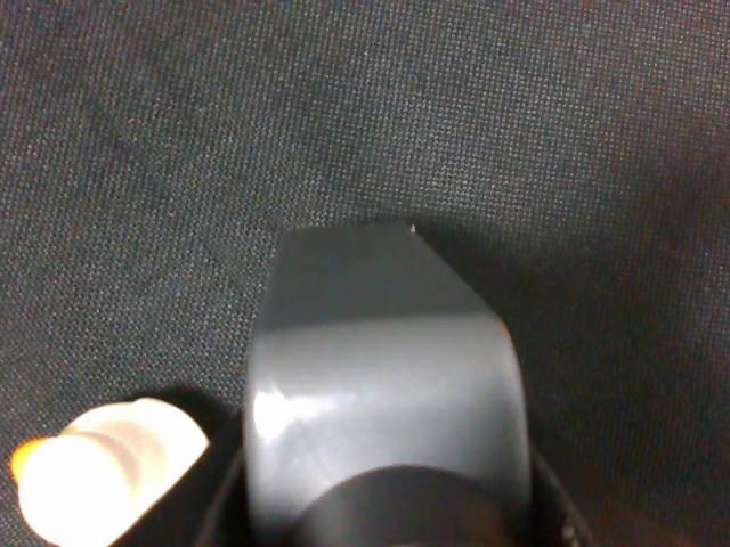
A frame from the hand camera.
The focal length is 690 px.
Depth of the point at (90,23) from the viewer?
20.7 cm.
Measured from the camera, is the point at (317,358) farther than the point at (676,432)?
No.
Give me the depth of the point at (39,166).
20.3 cm, roughly.
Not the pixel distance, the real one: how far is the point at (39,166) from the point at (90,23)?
roughly 4.5 cm
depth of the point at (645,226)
Its depth is about 21.9 cm.
